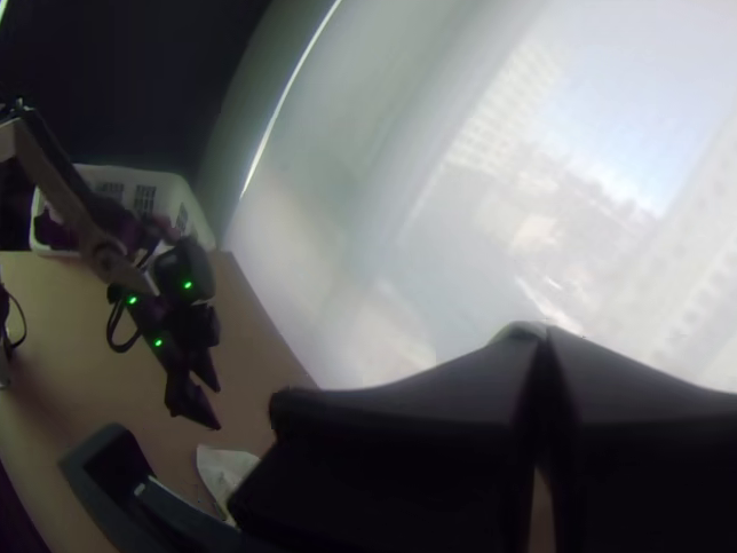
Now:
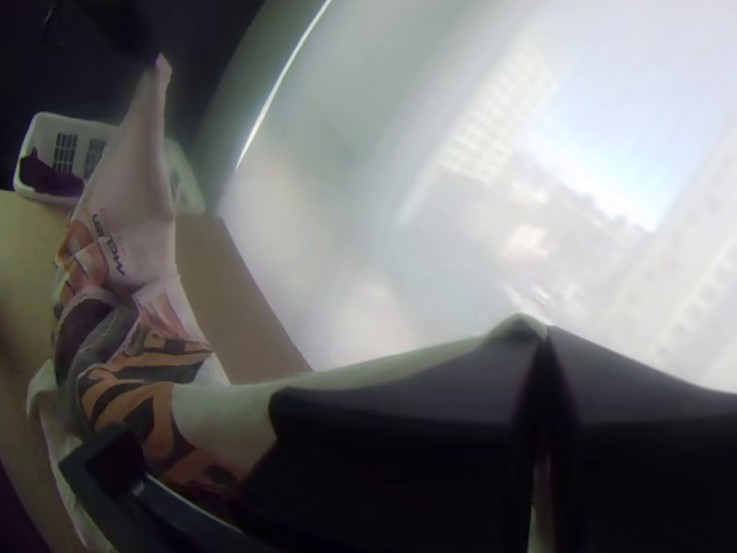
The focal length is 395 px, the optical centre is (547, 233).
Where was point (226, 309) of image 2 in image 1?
[244, 345]
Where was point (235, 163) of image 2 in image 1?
[240, 189]
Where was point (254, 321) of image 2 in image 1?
[271, 354]
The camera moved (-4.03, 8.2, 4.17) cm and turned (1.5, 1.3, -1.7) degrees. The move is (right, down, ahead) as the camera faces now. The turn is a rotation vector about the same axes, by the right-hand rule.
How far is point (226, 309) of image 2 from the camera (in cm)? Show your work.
Match in image 1: (244, 345)
Lens distortion: too large to triangulate
Estimated depth ≈ 51.7 cm
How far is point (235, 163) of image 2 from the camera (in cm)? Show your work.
Match in image 1: (240, 189)
Lens distortion: too large to triangulate
Estimated depth ≈ 101.7 cm
